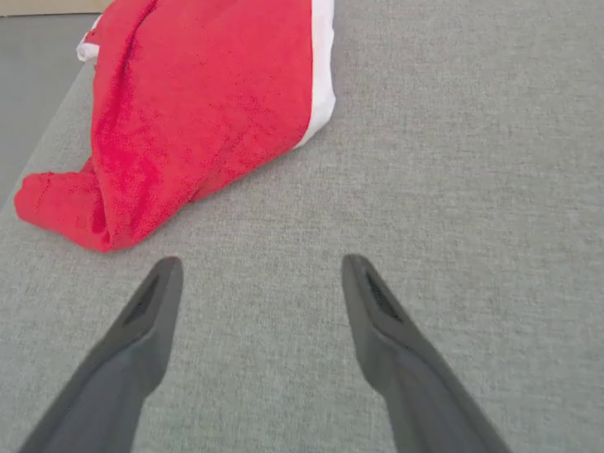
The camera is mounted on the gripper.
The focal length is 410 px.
- lens-to-surface at <599, 342> distance: 0.168 m.
- est. distance the surface at <283, 297> to the surface at <496, 77>: 0.173 m.
- the surface at <60, 82> or the surface at <172, 440> nearer camera: The surface at <172, 440>.
- distance camera to the surface at <283, 297>: 0.185 m.
- the surface at <473, 0> camera depth: 0.283 m.
